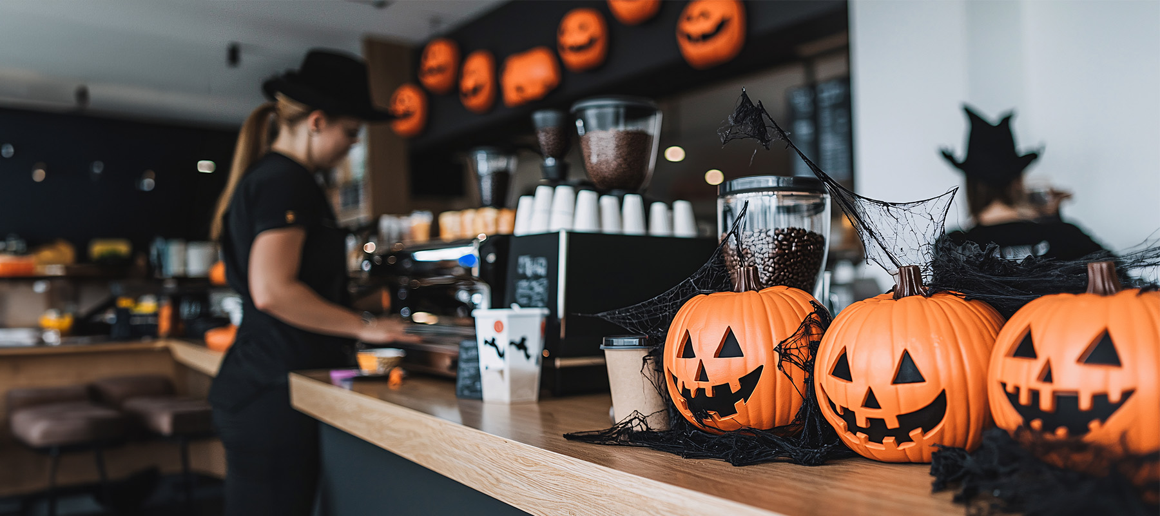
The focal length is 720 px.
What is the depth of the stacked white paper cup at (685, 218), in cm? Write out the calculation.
Edges: (685, 200), (685, 237)
True size ≈ 7.7 cm
Apparent size = 237 − 200 = 37 px
Depth = focal length × true size / apparent size = 720 × 7.7 / 37 = 149.8 cm
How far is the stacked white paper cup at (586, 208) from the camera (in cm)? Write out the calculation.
Edges: (588, 189), (586, 232)
True size ≈ 8.3 cm
Apparent size = √((588 − 586)² + (232 − 189)²) = 43 px
Depth = focal length × true size / apparent size = 720 × 8.3 / 43 = 139.0 cm
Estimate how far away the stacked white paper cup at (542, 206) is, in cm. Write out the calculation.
Edges: (545, 185), (537, 233)
True size ≈ 10.2 cm
Apparent size = √((545 − 537)² + (233 − 185)²) = 49 px
Depth = focal length × true size / apparent size = 720 × 10.2 / 49 = 149.9 cm
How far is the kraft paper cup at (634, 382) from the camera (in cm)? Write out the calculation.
Edges: (640, 335), (654, 430)
True size ≈ 12.5 cm
Apparent size = √((654 − 640)² + (430 − 335)²) = 96 px
Depth = focal length × true size / apparent size = 720 × 12.5 / 96 = 93.8 cm
